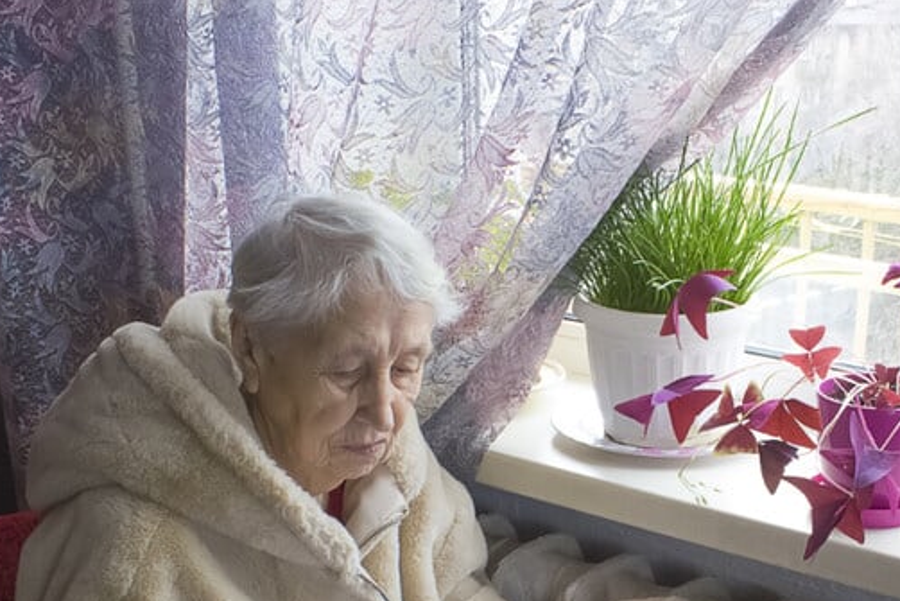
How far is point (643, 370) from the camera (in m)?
1.66
